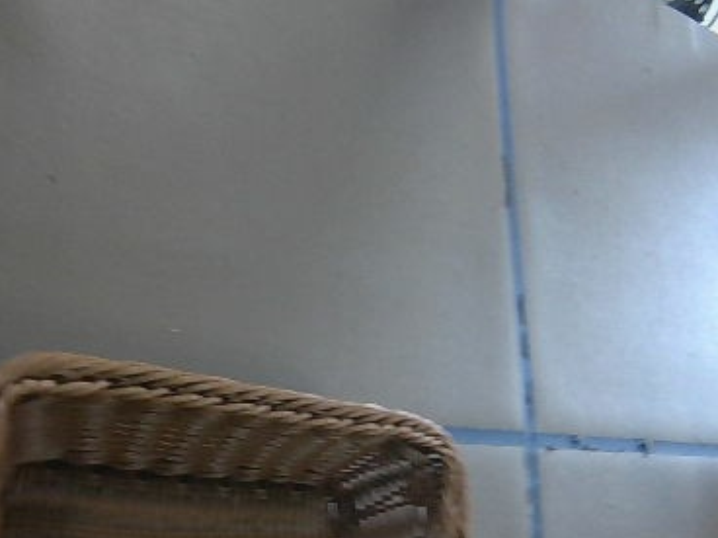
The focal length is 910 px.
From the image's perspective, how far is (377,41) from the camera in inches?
23.26

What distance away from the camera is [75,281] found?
415mm

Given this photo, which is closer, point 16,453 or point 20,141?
point 16,453

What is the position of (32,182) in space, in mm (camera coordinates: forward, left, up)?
(416, 150, 40)

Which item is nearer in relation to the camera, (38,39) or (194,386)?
(194,386)

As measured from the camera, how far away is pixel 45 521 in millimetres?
368

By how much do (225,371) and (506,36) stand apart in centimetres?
36.2

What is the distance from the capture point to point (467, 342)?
1.871 feet

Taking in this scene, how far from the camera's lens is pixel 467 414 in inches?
21.79

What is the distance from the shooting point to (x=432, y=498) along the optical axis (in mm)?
436

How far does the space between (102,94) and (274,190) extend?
105 millimetres

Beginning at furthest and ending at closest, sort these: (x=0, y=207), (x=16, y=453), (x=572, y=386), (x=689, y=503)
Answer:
(x=689, y=503) > (x=572, y=386) > (x=0, y=207) > (x=16, y=453)

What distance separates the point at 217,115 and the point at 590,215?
1.045ft

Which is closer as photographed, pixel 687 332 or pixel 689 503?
pixel 689 503

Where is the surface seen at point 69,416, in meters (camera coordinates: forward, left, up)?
(0.347, 0.113, -0.057)

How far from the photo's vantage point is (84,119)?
0.443m

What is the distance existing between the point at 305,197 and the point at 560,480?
253mm

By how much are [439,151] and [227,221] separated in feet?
0.591

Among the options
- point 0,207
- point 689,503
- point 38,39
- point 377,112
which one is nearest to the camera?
point 0,207

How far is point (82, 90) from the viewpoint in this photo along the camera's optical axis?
447mm

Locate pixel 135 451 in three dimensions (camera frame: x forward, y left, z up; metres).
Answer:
(0.386, 0.097, -0.079)

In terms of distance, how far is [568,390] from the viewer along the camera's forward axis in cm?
62.2

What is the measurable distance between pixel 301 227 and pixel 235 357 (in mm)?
91
